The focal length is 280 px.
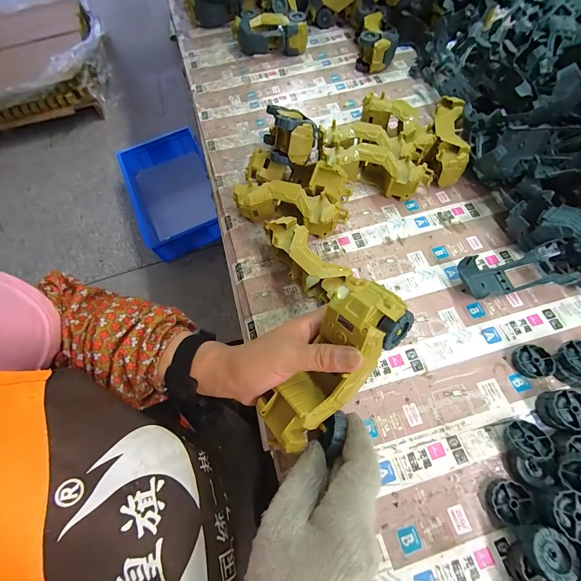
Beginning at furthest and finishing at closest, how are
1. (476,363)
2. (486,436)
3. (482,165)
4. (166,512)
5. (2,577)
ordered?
(482,165), (476,363), (486,436), (166,512), (2,577)

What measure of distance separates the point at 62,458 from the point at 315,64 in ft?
2.693

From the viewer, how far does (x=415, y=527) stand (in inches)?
11.26

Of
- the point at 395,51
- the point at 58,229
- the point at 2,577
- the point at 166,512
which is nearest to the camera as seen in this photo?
the point at 2,577

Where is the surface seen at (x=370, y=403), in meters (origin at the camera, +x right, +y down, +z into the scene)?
(0.095, 0.135, 0.334)

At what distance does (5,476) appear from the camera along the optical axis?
6.41 inches

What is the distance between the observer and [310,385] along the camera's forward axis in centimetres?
26.2

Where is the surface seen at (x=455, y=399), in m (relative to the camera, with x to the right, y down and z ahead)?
(0.195, 0.128, 0.330)

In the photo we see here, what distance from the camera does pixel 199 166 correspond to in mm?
1482

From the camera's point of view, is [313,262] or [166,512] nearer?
[166,512]

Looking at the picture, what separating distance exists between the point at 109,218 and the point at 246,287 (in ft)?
4.705

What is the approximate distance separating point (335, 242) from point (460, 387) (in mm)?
252

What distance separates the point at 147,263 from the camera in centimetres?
136.7

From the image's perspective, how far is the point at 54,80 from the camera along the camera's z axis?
1.665 m

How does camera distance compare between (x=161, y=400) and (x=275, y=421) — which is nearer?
(x=275, y=421)

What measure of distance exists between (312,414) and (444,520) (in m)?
0.201

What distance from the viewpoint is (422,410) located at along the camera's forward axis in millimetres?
327

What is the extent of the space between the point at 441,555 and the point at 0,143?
2.766 m

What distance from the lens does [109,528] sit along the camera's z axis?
19.7 cm

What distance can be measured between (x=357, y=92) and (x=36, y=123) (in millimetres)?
2188

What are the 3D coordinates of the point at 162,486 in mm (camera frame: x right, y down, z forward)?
(-107, 164, 234)

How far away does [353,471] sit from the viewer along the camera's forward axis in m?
0.210

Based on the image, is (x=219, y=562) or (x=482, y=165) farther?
(x=482, y=165)
